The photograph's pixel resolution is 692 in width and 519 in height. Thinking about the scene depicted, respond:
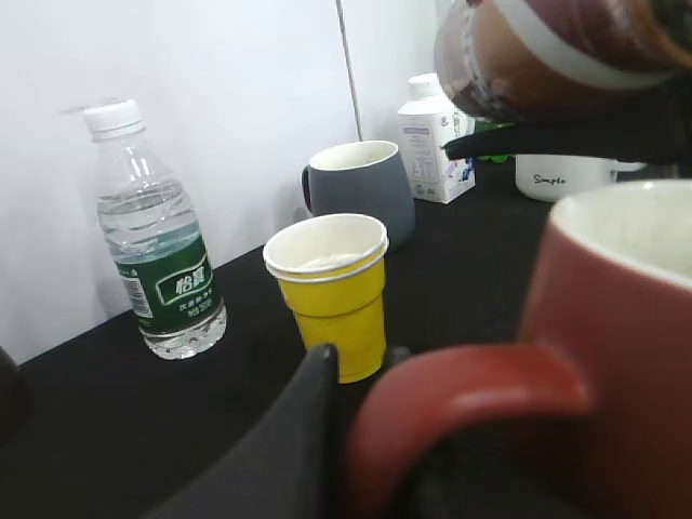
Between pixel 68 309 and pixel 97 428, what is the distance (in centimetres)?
13.4

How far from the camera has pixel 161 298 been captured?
0.35 meters

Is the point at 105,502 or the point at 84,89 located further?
the point at 84,89

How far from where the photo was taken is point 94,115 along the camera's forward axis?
1.052 ft

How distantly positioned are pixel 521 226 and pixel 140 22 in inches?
13.83

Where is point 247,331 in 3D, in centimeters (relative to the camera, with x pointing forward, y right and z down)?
(38.7, -7.2, 6.6)

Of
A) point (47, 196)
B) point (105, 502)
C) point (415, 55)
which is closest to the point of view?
point (105, 502)

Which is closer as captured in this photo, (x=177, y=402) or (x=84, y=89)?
(x=177, y=402)

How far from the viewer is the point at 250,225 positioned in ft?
1.69

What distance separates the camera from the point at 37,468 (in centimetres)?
29.7

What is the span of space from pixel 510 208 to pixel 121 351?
0.36m

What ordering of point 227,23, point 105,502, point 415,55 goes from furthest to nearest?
1. point 415,55
2. point 227,23
3. point 105,502

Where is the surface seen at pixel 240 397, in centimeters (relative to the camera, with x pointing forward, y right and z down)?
(32.1, -6.3, 9.4)

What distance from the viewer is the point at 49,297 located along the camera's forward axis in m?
0.41

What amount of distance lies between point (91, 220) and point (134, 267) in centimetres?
10.4

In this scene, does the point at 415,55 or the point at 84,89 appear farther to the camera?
the point at 415,55

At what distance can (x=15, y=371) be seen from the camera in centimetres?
34.0

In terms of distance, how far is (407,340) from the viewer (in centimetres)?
34.2

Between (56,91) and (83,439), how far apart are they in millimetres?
240

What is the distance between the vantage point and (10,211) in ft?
1.24

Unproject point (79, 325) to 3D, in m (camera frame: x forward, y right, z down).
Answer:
(0.425, -0.212, 0.067)

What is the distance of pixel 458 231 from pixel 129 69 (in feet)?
0.99

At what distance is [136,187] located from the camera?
1.098ft
